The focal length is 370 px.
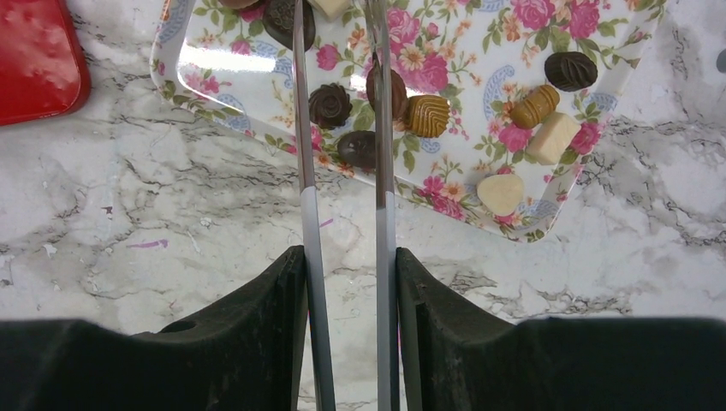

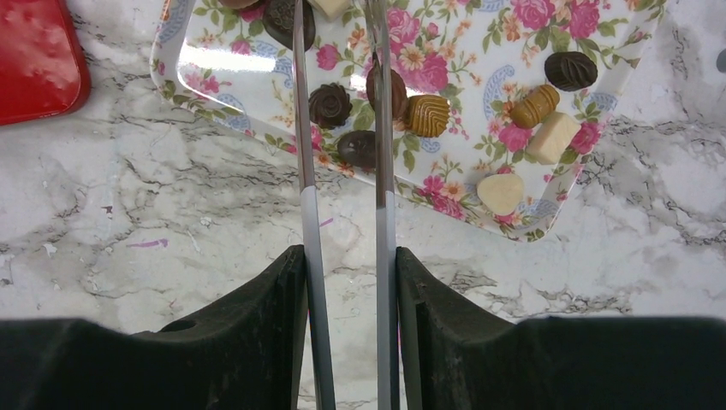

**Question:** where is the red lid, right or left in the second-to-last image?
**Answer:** left

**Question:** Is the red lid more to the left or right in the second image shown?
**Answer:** left

